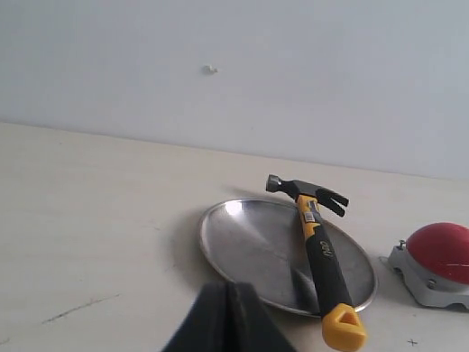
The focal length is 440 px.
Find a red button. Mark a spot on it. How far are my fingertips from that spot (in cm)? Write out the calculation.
Where the fingertips would meet: at (231, 315), depth ≈ 12.0 cm
Red button: at (446, 248), depth ≈ 48.4 cm
Forward = object depth - fingertip depth = 48.4 - 12.0 = 36.4 cm
Right of the fingertips ≈ 23.7 cm
Down from the fingertips ≈ 2.4 cm
Straight-line distance = √(forward² + right² + down²) = √(36.4² + 23.7² + 2.4²) = 43.5 cm
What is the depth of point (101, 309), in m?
0.376
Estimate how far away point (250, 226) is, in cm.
53.1
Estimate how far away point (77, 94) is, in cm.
63.5
